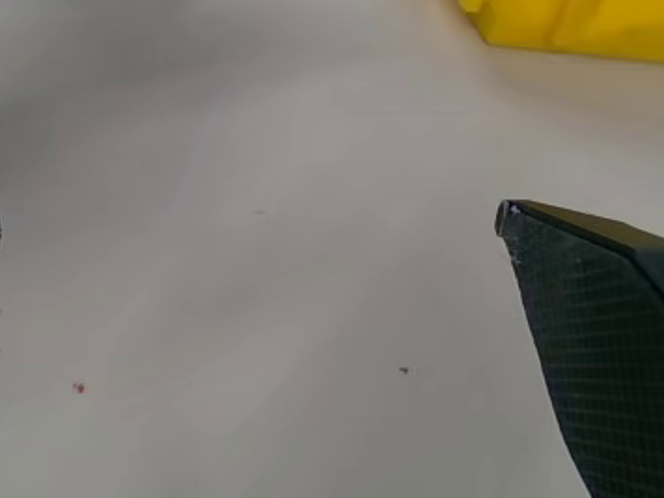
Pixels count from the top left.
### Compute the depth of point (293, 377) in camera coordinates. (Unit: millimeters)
~210 mm

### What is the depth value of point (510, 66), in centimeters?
~37.2 cm

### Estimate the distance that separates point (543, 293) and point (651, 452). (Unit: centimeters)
~2.5 cm

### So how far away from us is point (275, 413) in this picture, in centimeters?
~20.0 cm

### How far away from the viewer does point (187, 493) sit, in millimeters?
~178 mm

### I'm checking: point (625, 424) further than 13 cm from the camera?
No

